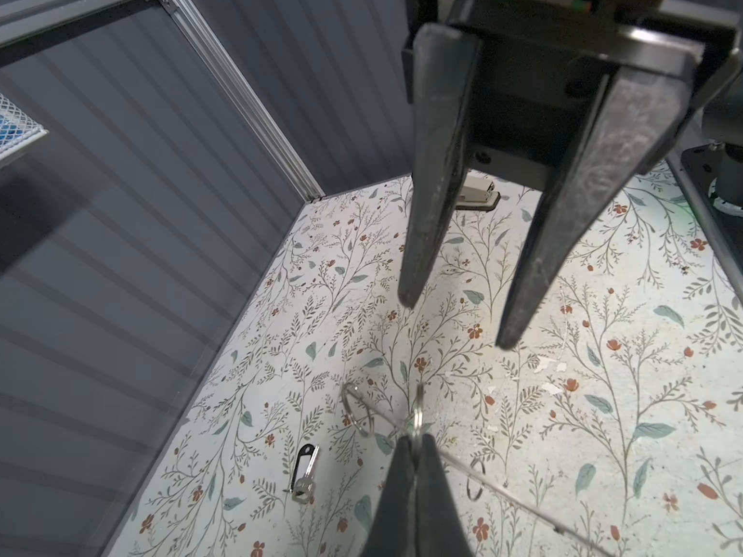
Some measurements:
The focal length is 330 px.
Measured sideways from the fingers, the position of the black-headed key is 4.7 in left.
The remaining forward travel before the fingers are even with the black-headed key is 6.7 in.
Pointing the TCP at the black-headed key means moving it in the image down.
